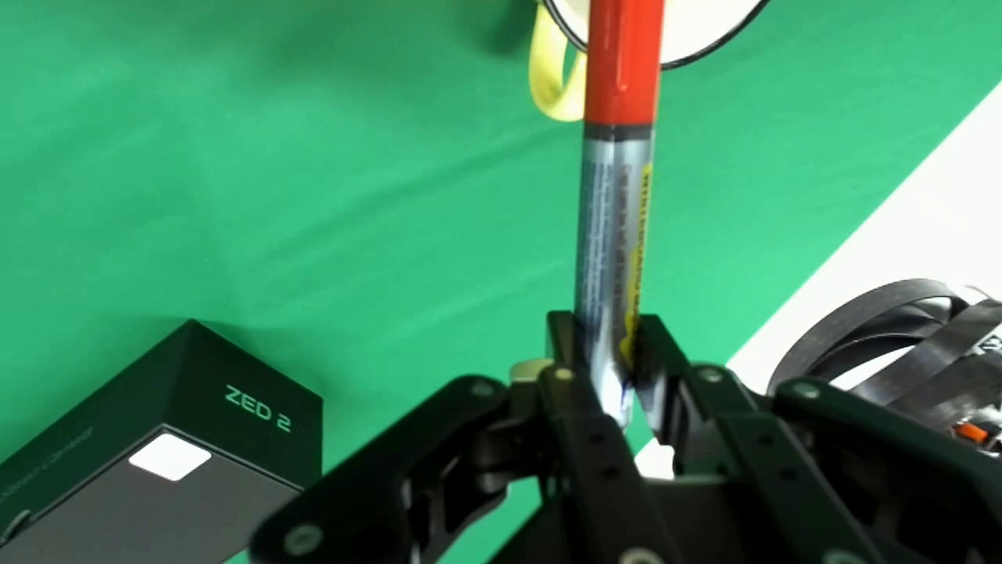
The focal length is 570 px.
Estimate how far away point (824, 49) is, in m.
0.325
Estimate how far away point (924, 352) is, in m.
0.507
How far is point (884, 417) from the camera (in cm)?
11.1
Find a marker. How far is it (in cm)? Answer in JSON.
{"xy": [624, 28], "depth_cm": 12.8}
